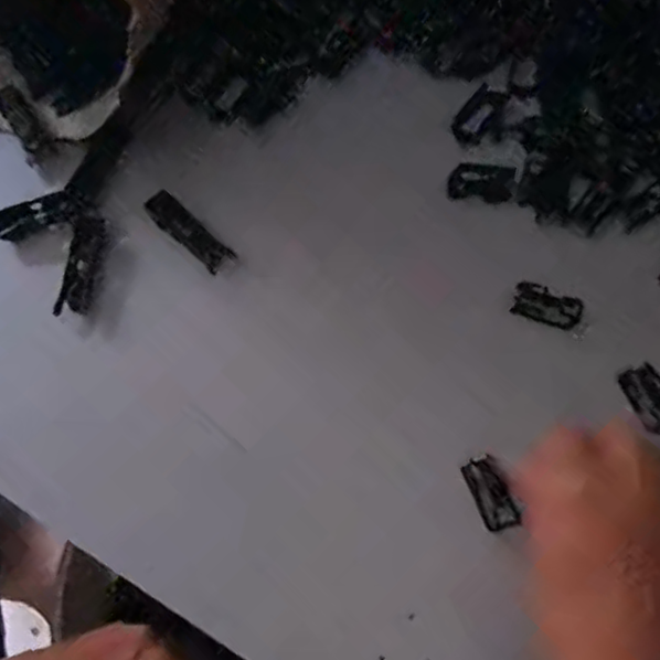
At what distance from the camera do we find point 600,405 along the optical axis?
0.438 meters

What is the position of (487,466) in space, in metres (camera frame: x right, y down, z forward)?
(0.085, 0.075, 0.406)

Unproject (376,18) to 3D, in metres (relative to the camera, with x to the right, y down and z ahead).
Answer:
(0.028, -0.198, 0.472)

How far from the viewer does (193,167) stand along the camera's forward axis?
46.7cm

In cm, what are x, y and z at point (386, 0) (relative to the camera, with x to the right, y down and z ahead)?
(3.4, -20.7, 46.7)

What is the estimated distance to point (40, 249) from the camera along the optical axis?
1.465 feet

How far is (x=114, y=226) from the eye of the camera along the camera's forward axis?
457 mm

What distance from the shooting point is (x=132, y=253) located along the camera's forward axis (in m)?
0.457

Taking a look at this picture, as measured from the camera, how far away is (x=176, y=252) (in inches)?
18.19

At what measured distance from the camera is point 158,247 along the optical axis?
46.1 centimetres

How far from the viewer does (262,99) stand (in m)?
0.471

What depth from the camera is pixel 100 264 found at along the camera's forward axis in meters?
0.450
